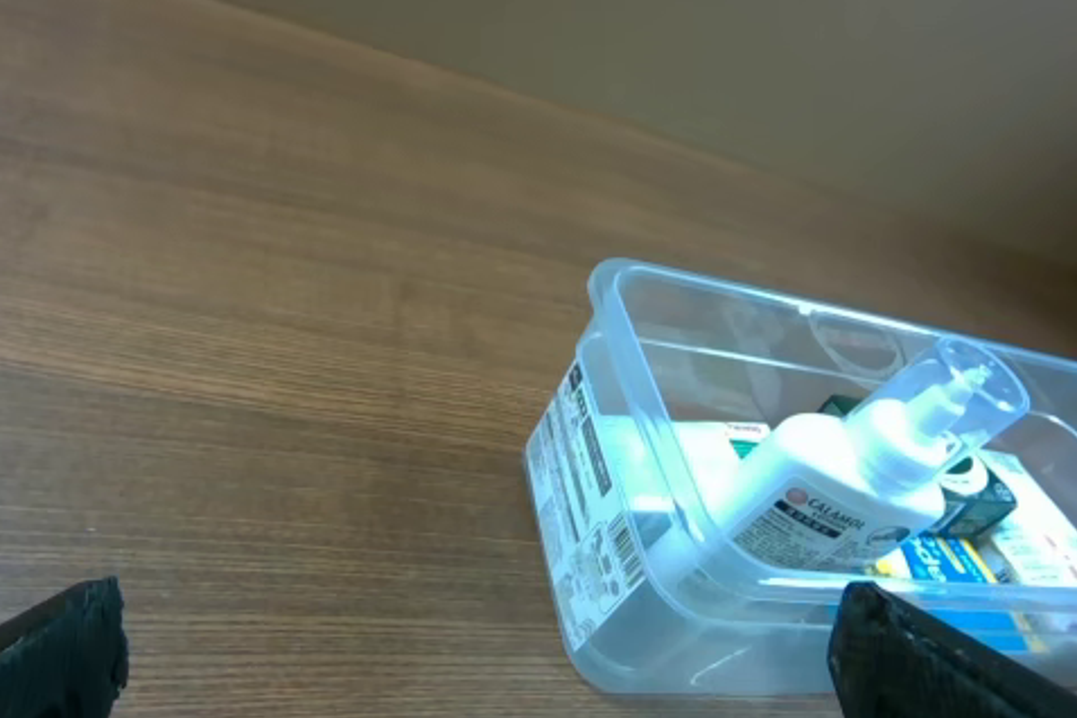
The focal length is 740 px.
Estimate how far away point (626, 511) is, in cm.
22.7
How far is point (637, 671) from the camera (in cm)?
24.4
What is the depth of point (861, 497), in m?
0.224
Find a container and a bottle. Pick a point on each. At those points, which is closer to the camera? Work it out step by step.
Container: pixel (703, 348), depth: about 30.3 cm
Bottle: pixel (834, 495), depth: about 22.6 cm
Depths: 22.6 < 30.3
Closer to the camera: bottle
